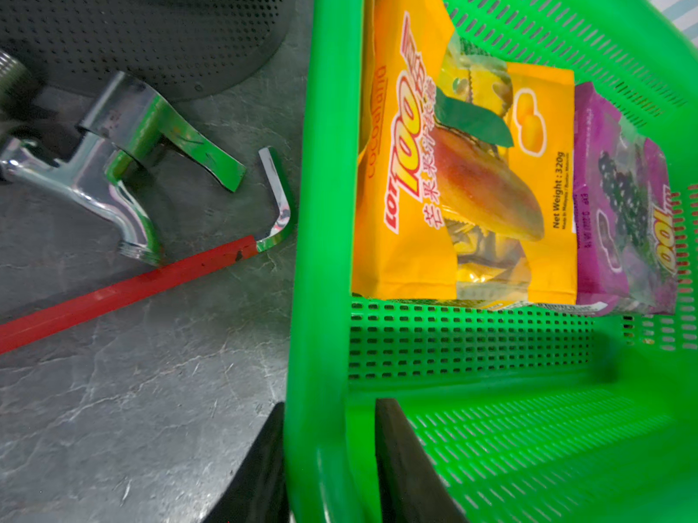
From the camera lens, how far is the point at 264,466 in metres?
0.07

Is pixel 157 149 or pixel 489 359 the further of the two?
pixel 489 359

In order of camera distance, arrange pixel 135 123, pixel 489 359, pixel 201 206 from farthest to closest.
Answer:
pixel 489 359 → pixel 201 206 → pixel 135 123

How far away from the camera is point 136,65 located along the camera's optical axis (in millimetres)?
138

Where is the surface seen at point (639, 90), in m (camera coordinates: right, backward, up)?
(0.215, -0.229, 0.119)

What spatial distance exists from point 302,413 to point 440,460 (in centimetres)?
10.4

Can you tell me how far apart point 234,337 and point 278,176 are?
0.09 m

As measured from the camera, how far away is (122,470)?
0.13m

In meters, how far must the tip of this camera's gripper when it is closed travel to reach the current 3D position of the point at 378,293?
0.04

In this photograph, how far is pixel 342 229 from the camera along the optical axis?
0.08m

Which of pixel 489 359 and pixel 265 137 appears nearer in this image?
pixel 265 137

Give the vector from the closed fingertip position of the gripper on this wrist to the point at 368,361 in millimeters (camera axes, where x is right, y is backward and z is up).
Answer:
(18, -89, -10)

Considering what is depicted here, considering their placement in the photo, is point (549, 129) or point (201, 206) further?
point (549, 129)

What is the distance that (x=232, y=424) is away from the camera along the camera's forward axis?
0.490ft

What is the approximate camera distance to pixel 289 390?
0.08 m

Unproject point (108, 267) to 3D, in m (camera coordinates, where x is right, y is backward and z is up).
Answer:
(-0.113, -0.130, -0.003)

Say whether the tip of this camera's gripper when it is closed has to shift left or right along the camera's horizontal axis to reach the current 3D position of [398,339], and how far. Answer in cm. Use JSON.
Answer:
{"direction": "right", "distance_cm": 3.8}

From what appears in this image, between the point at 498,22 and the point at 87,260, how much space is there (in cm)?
24.9

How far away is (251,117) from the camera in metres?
0.17

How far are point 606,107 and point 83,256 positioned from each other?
32.6cm

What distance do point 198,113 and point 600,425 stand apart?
1.008 ft

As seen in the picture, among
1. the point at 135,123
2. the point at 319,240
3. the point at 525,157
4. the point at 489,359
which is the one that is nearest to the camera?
the point at 319,240

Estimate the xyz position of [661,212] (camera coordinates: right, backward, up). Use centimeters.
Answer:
(25.5, -25.6, 3.8)

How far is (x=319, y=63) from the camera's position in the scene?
0.08 meters

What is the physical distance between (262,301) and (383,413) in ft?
0.32

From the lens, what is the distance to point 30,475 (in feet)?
0.37

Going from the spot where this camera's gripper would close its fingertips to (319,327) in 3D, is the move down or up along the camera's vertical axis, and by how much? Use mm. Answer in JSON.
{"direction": "up", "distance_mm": 32}
